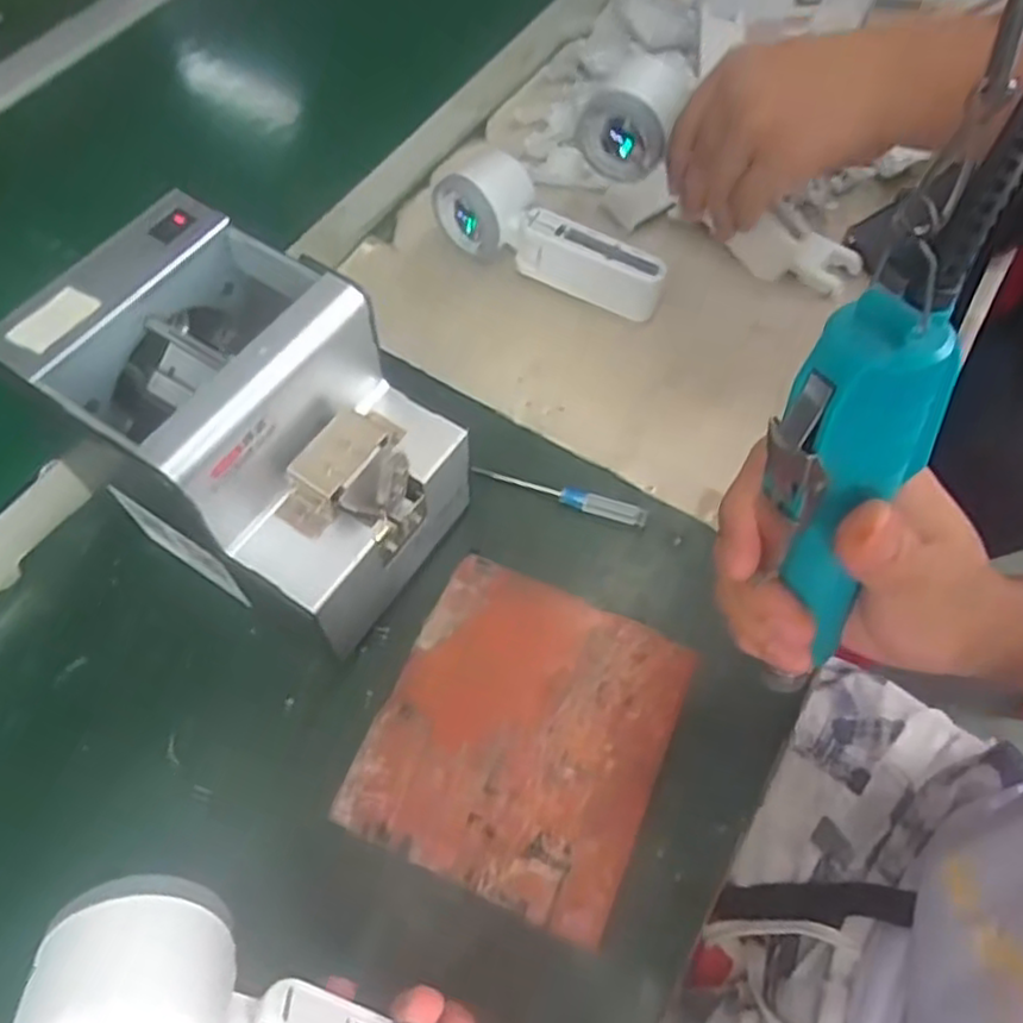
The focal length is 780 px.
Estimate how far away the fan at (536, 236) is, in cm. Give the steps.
Opposite edges: (444, 175), (649, 319)
Real size ≈ 17.3 cm
Apparent size = √((649 - 444)² + (319 - 175)²) = 251 px
Depth = focal length × real size / apparent size = 780 × 17.3 / 251 = 53.8 cm
